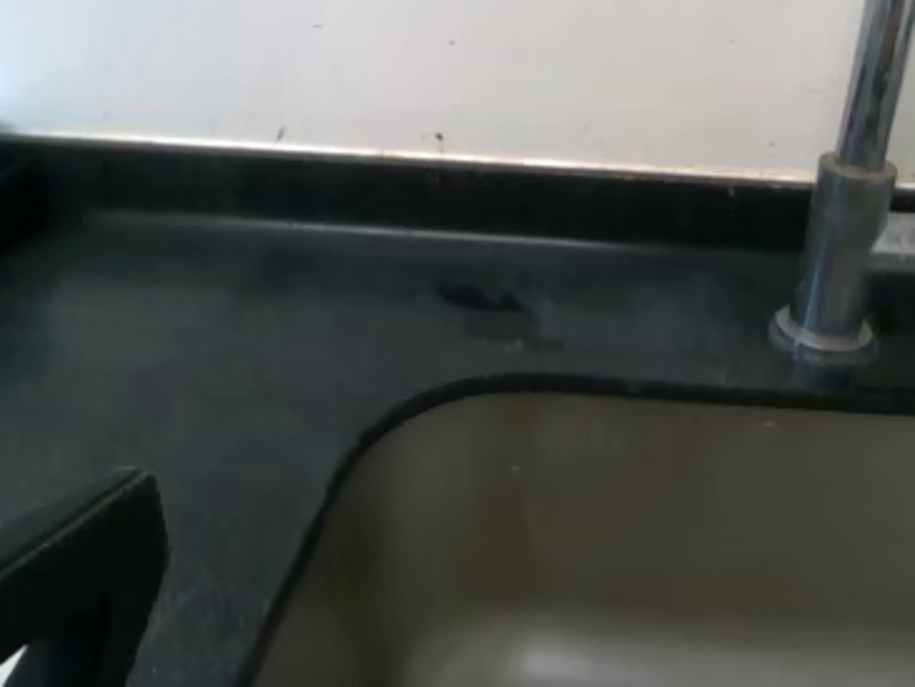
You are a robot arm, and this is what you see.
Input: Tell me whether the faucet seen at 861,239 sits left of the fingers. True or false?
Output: False.
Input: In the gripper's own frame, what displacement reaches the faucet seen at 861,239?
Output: Right by 140 mm / down by 110 mm / forward by 283 mm.
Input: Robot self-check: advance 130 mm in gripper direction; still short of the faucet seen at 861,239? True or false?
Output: True.
